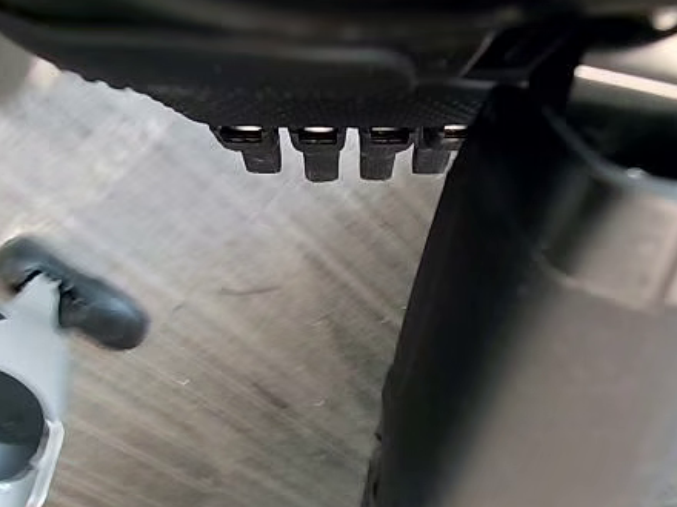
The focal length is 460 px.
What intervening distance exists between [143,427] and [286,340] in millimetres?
244

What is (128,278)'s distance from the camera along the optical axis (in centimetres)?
61.0

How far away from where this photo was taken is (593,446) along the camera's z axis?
0.05 meters

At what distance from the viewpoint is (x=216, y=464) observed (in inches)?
28.95

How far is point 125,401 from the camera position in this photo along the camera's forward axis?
0.66m

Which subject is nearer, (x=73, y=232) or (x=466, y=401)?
(x=466, y=401)

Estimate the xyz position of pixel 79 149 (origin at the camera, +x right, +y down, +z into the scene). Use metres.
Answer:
(-0.308, -0.124, 0.547)

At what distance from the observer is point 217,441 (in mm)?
724

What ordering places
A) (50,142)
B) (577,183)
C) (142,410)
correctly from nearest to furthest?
(577,183) < (50,142) < (142,410)

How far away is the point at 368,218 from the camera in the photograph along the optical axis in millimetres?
681

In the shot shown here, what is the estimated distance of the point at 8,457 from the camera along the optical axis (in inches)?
11.85

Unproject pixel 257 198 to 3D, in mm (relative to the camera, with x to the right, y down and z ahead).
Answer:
(-109, -75, 626)

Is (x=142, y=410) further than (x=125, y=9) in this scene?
Yes

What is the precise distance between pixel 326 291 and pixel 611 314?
659 millimetres

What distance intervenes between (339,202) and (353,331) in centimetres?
21.4

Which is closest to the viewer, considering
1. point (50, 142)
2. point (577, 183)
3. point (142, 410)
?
point (577, 183)

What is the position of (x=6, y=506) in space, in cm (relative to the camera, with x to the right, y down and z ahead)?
(-20.6, 15.7, 28.5)

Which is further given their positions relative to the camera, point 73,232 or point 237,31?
point 73,232

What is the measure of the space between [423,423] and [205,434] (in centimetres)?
73.6

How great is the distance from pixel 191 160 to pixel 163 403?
360 mm

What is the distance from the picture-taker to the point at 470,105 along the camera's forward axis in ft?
0.23

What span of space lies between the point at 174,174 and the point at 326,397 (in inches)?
16.81

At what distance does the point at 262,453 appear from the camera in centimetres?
75.4
